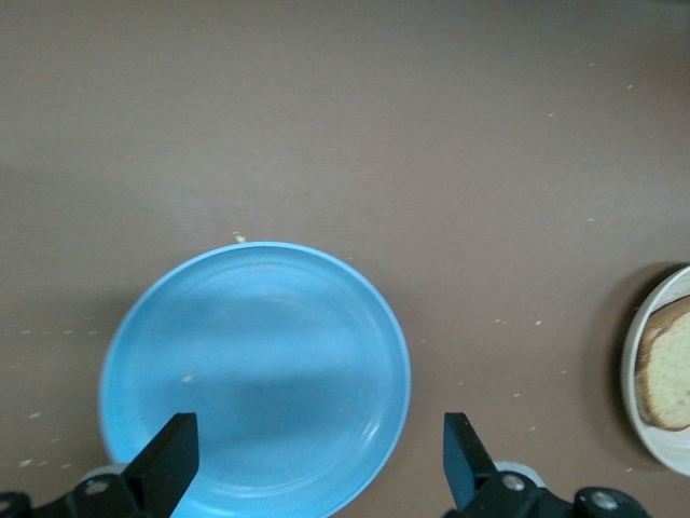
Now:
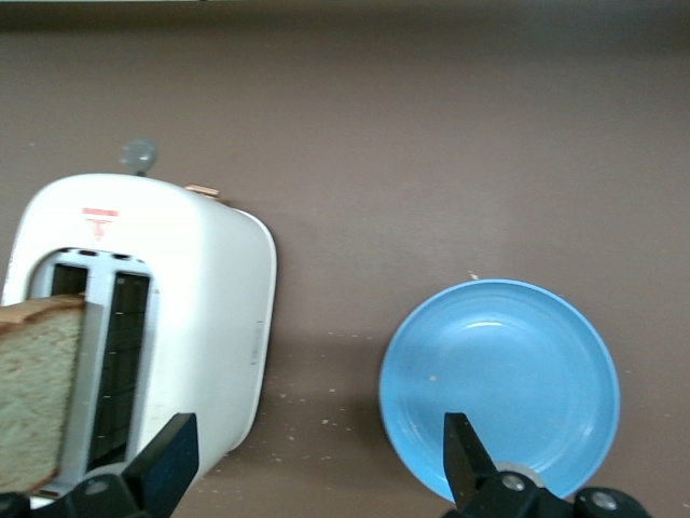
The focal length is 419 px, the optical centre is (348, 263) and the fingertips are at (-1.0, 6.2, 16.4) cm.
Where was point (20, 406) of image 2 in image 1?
out of view
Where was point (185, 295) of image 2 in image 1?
out of view
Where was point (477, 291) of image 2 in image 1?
[242, 258]
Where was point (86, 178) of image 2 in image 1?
out of view
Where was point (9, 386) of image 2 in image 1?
out of view
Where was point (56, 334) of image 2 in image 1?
out of view
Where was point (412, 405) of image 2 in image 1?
[159, 415]
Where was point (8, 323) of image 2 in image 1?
out of view
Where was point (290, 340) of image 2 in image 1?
out of view
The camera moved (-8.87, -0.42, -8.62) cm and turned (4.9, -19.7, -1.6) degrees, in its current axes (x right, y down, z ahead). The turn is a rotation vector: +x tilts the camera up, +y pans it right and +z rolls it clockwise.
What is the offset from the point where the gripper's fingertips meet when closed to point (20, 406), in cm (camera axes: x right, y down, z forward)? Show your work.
In image 1: out of view, so can't triangulate
Depth ≈ 21.9 cm
Right of the camera ≈ -17.3 cm
Down from the camera ≈ 7.5 cm
From the fingertips = (right, down, depth) − fingertips = (-17.3, 7.5, 21.9) − (-1.0, 6.2, 16.4) = (-16.3, 1.3, 5.5) cm
Between the fingers? no
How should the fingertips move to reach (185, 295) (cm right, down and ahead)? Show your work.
In image 1: out of view, so can't triangulate
Depth ≈ 24.9 cm
Right of the camera = (x − centre x) × depth ÷ focal length = (185 − 348) × 24.9 ÷ 419 = -9.7 cm
Down from the camera = (y − centre y) × depth ÷ focal length = (295 − 263) × 24.9 ÷ 419 = 1.9 cm
From the fingertips = (right, down, depth) − fingertips = (-9.7, 1.9, 24.9) − (-1.0, 6.2, 16.4) = (-8.7, -4.3, 8.5) cm
Between the fingers? no
